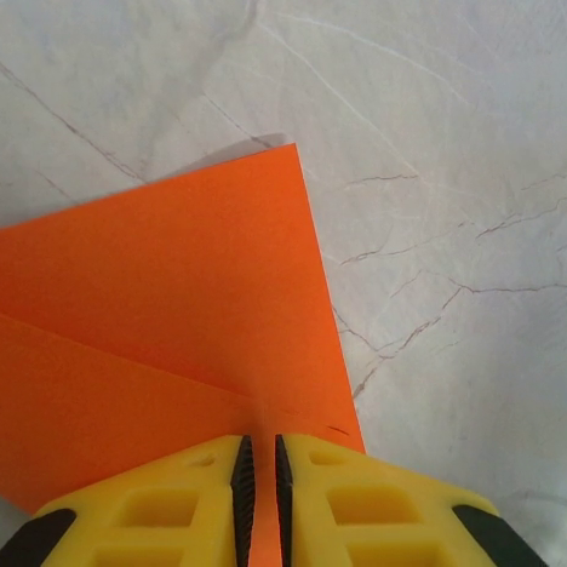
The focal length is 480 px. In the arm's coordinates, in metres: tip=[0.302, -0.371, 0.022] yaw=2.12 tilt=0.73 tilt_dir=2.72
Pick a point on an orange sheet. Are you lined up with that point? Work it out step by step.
Orange sheet: at (30, 337)
Going straight down, the gripper lands at: (253, 453)
Offset right in the picture ≈ -0.040 m
Offset up in the picture ≈ 0.029 m
Picture right, in the arm's axes = (cos(yaw), sin(yaw)) = (cos(2.12), sin(2.12)) = (-0.522, 0.853)
Picture up, in the arm's axes = (-sin(yaw), cos(yaw)) = (-0.853, -0.522)
Move = offset right × picture right + offset up × picture up = -0.040 × (-0.522, 0.853) + 0.029 × (-0.853, -0.522) = (-0.004, -0.049) m
Goal = tip + move = (0.302, -0.371) + (-0.004, -0.049) = (0.298, -0.420) m
Length of the move = √((-0.004)² + (-0.049)²) = 0.049 m
Lined up (within 0.02 m)? 0.049 ≥ 0.02, so no
